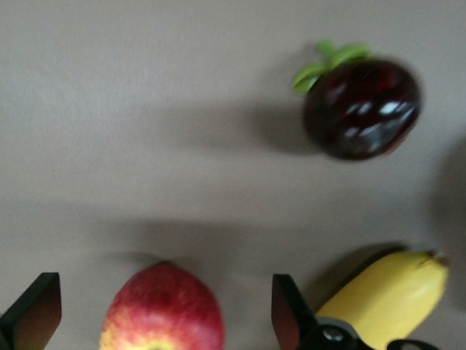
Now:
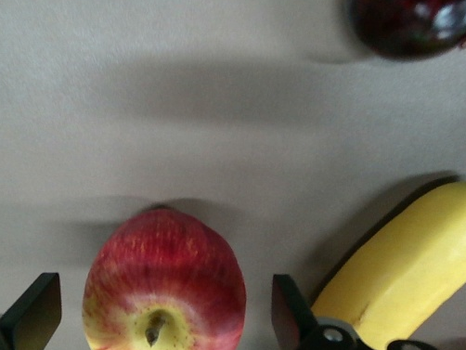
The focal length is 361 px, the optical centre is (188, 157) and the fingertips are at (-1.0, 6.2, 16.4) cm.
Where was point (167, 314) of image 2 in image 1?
[162, 348]
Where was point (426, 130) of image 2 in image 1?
[377, 208]
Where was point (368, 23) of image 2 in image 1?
[316, 135]
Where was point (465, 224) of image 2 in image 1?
[403, 287]
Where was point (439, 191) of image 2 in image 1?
[386, 259]
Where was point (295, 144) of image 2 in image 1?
[271, 216]
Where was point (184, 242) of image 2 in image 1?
[176, 294]
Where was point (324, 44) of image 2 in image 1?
[290, 141]
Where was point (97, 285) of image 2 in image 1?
[112, 323]
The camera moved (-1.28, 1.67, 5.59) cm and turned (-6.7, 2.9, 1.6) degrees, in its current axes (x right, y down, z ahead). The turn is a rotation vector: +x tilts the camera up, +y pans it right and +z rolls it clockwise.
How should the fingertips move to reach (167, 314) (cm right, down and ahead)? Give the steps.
Same point in image 1: (162, 348)
Lens distortion: small
Corrected for the turn = (162, 348) rotated by (6.7, -2.9, -1.6) degrees = (150, 298)
Parallax in x = 150 − 167 = -17 px
Pixels from centre = 150 − 188 = -38 px
Depth = (focal length × move right − pixels from centre × move ahead) ÷ parallax = (361 × (-1.28) − (-38) × 5.59) ÷ (-17) = (-462.08 − (-212.42)) ÷ (-17) = -249.66 ÷ (-17) = 14.7 cm
Right of the camera = (x − centre x) × depth ÷ focal length = (167 − 188) × 14.7 ÷ 361 = -0.9 cm
Down from the camera = (y − centre y) × depth ÷ focal length = (314 − 157) × 14.7 ÷ 361 = 6.4 cm
Offset = (right, down, depth) − fingertips = (-0.9, 6.4, 14.7) − (-1.0, 6.2, 16.4) = (0.1, 0.2, -1.7) cm
Between the fingers? yes
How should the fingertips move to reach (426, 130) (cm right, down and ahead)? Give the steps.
Same point in image 1: (377, 208)
Lens distortion: small
Corrected for the turn = (377, 208) rotated by (6.7, -2.9, -1.6) degrees = (354, 160)
Parallax in x = 354 − 426 = -72 px
Pixels from centre = 354 − 188 = 166 px
Depth = (focal length × move right − pixels from centre × move ahead) ÷ parallax = (361 × (-1.28) − 166 × 5.59) ÷ (-72) = (-462.08 − 927.94) ÷ (-72) = -1390.02 ÷ (-72) = 19.3 cm
Right of the camera ≈ 12.9 cm
Down from the camera ≈ -1.5 cm
Offset = (right, down, depth) − fingertips = (12.9, -1.5, 19.3) − (-1.0, 6.2, 16.4) = (13.9, -7.7, 2.9) cm
Between the fingers? no
